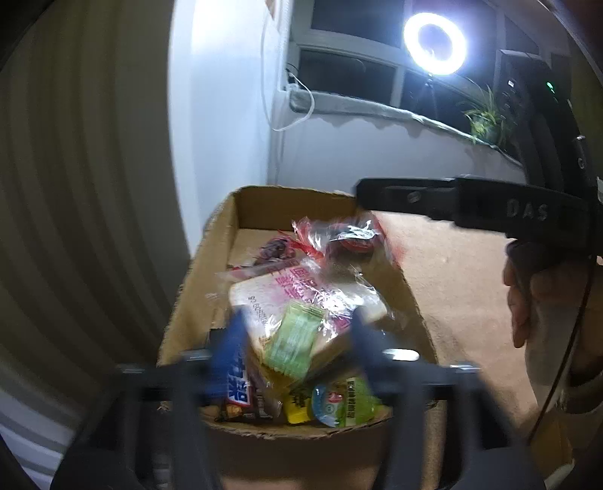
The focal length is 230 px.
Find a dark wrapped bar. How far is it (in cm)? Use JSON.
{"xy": [241, 400], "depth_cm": 12.1}
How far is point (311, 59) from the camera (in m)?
1.08
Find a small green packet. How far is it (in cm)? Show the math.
Position in the image: (296, 341)
Endpoints: (276, 331), (313, 348)
Size in the image = sqrt((313 - 276)**2 + (348 - 331)**2) = 41 px
Actual size ~ 2.2 cm
Depth = focal length * actual size / size in the image = 230 * 2.2 / 41 = 12.3 cm
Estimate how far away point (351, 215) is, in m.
0.30
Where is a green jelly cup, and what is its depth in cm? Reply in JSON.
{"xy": [339, 401], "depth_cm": 13.1}
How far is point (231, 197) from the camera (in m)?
0.26
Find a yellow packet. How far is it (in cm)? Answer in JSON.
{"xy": [296, 407], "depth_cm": 13.1}
